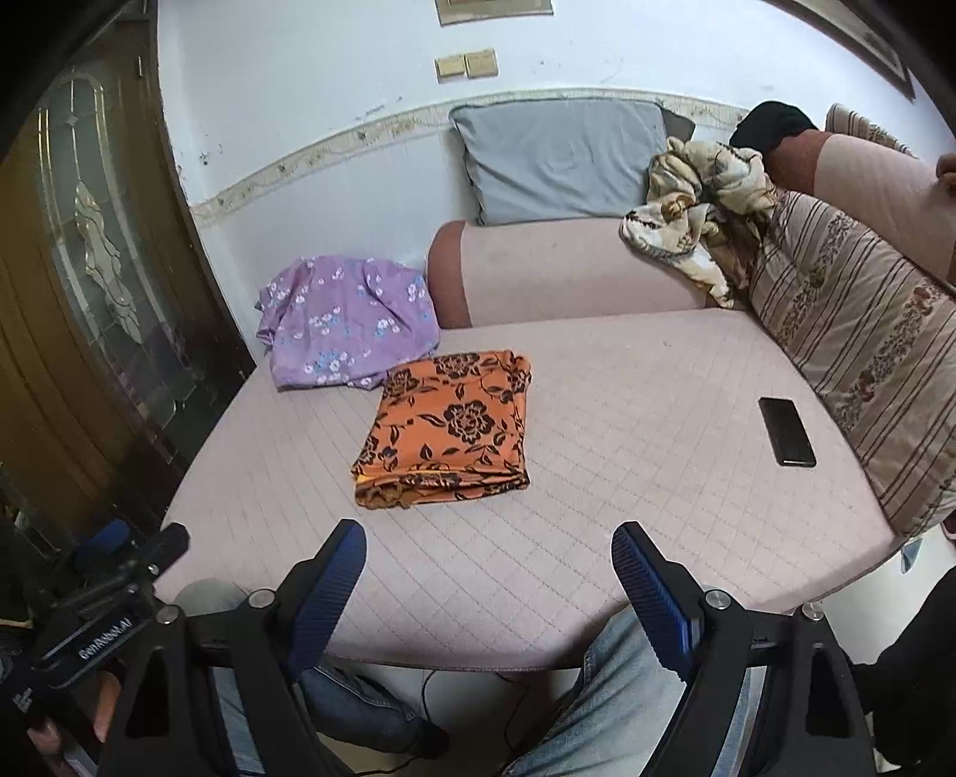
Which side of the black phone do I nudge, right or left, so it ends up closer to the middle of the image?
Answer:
Right.
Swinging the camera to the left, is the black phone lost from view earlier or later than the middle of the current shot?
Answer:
Earlier.
